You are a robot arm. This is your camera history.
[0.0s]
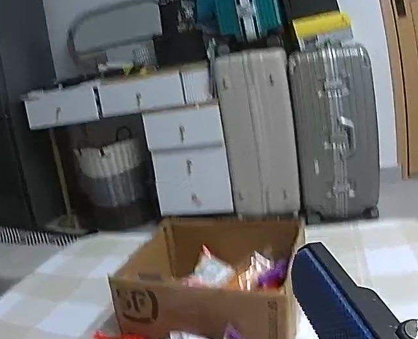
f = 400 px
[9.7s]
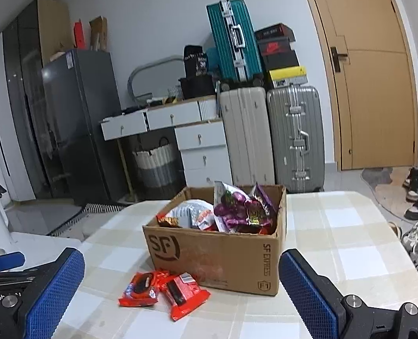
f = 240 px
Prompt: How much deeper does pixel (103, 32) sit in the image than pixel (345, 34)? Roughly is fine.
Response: About 1ft

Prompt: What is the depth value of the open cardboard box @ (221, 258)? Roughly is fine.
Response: About 1ft

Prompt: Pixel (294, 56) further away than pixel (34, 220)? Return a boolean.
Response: False

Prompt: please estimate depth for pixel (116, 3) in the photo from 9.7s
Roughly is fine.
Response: About 7ft

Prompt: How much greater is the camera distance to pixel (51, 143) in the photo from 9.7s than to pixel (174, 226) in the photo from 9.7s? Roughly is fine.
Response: About 7ft

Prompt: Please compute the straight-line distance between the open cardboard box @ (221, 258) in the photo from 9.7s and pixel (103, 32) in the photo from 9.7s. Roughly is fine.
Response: About 10ft

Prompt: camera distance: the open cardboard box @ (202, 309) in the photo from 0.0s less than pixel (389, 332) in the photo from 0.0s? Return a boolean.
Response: False

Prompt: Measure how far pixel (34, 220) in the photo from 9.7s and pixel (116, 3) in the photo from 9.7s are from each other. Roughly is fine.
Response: About 9ft

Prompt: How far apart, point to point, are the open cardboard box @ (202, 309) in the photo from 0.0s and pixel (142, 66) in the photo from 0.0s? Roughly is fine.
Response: About 6ft

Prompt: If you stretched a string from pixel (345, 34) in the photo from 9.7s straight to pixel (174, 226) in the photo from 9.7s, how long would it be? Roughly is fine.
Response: About 9ft

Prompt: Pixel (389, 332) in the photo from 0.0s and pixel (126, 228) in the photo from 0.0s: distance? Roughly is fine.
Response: About 8ft

